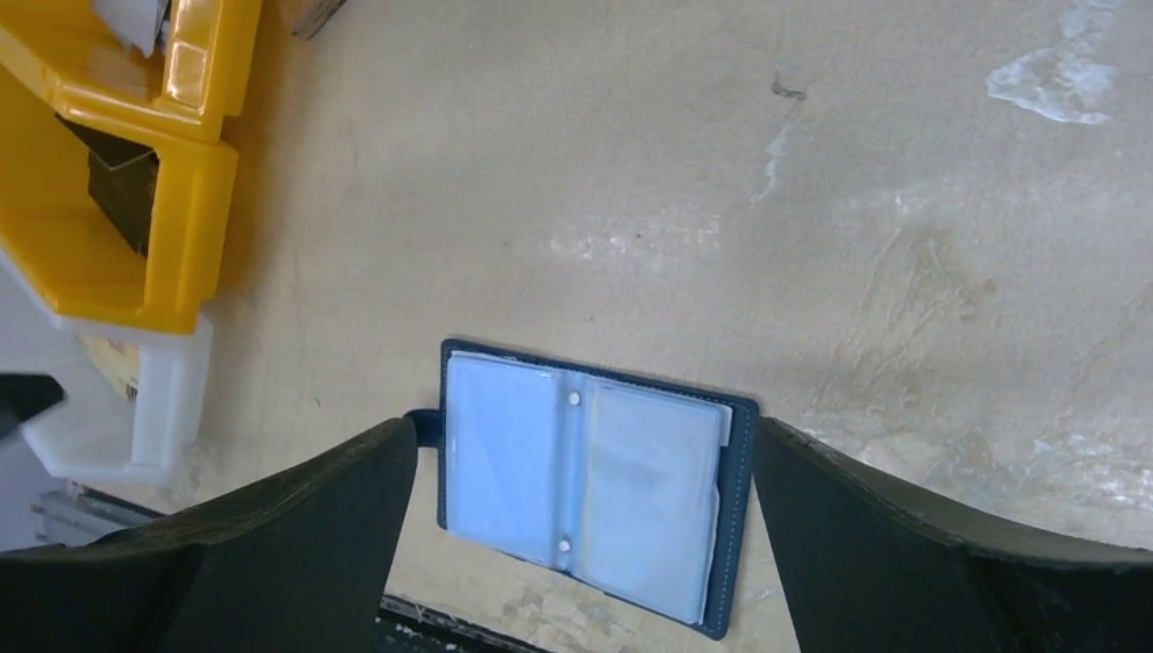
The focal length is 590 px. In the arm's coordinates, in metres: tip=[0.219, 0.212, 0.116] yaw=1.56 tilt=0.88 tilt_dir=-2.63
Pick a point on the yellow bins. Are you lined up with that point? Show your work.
Yellow bins: at (204, 204)
Spot straight below the gripper: (714, 381)
Gap right in the image ≈ -0.276 m
Gap up in the image ≈ 0.082 m
Image right, in the arm's axes = (cos(yaw), sin(yaw)) = (cos(1.56), sin(1.56)) = (0.011, 1.000)
Image up, in the arm's axes = (-sin(yaw), cos(yaw)) = (-1.000, 0.011)
Move = gap right × image right + gap up × image up = -0.276 × (0.011, 1.000) + 0.082 × (-1.000, 0.011) = (-0.085, -0.275) m
Goal = tip + move = (0.219, 0.212) + (-0.085, -0.275) = (0.134, -0.063) m
Length of the move = √((-0.085)² + (-0.275)²) = 0.288 m
Lined up (within 0.02 m)? 0.288 ≥ 0.02, so no
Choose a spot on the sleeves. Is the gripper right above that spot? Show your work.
Sleeves: at (517, 463)
Spot straight below the gripper: (714, 381)
Gap right in the image ≈ -0.091 m
Gap up in the image ≈ -0.045 m
Image right, in the arm's axes = (cos(yaw), sin(yaw)) = (cos(1.56), sin(1.56)) = (0.011, 1.000)
Image up, in the arm's axes = (-sin(yaw), cos(yaw)) = (-1.000, 0.011)
Move = gap right × image right + gap up × image up = -0.091 × (0.011, 1.000) + (-0.045) × (-1.000, 0.011) = (0.044, -0.091) m
Goal = tip + move = (0.219, 0.212) + (0.044, -0.091) = (0.263, 0.121) m
Length of the move = √(0.044² + (-0.091)²) = 0.101 m
Lined up (within 0.02 m)? 0.101 ≥ 0.02, so no
